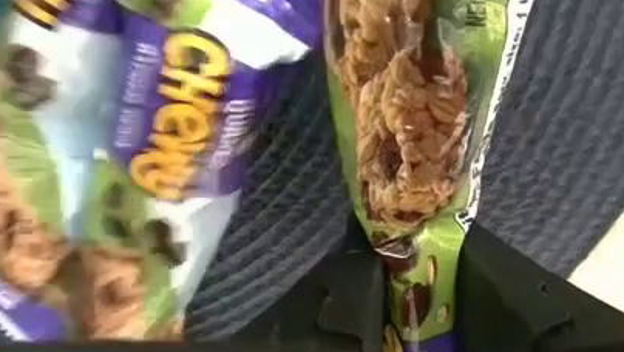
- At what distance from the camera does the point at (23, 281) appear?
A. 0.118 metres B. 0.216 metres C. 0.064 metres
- A. 0.118 metres
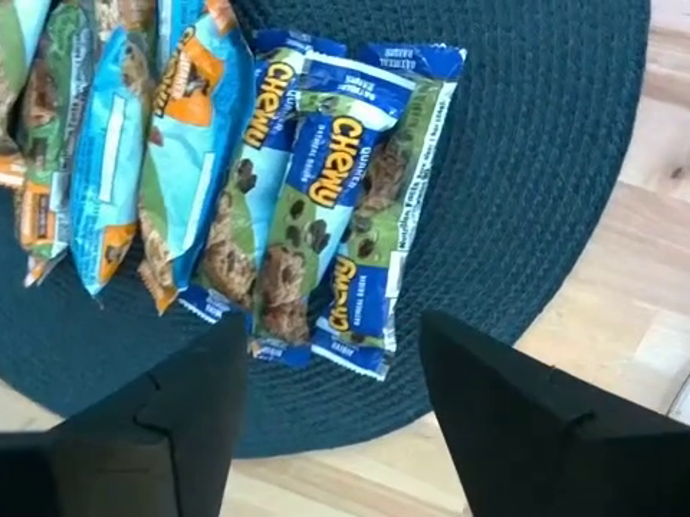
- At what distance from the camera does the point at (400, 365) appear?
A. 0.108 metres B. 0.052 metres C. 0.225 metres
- C. 0.225 metres
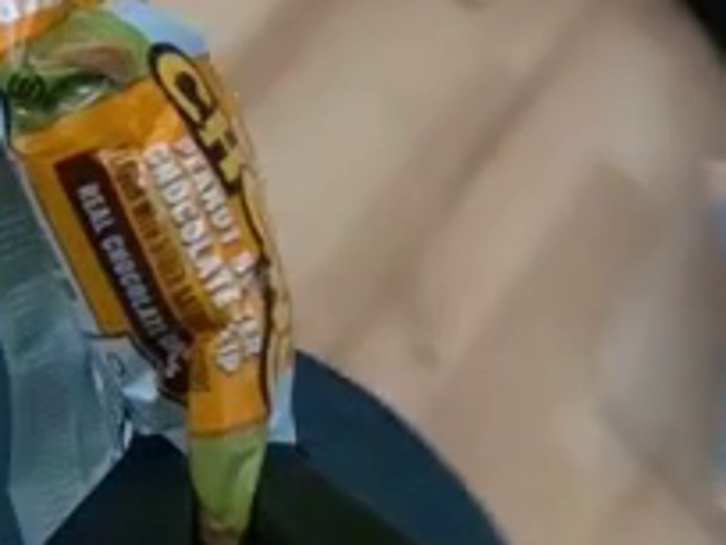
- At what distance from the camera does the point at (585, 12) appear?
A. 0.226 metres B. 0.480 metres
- B. 0.480 metres
